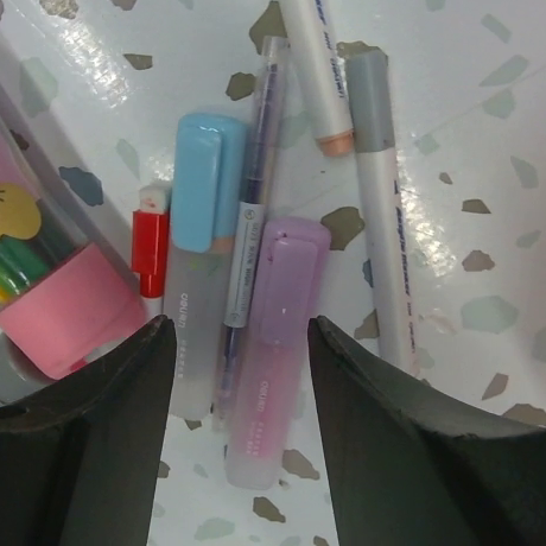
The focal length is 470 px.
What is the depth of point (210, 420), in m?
0.20
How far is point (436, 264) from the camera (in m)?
0.17
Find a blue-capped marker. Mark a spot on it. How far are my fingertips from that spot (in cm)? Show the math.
Where the fingertips would meet: pixel (240, 324), depth ≈ 14.9 cm
Blue-capped marker: pixel (209, 153), depth ≈ 15.1 cm
Ahead = object depth − fingertip depth = 15.1 − 14.9 = 0.2 cm
Right of the fingertips ≈ -1.0 cm
Down from the fingertips ≈ -5.5 cm
Total distance = √(ahead² + right² + down²) = √(0.2² + (-1.0)² + (-5.5)²) = 5.6 cm
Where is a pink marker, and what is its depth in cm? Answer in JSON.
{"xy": [297, 243], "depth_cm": 16.4}
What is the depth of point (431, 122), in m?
0.16
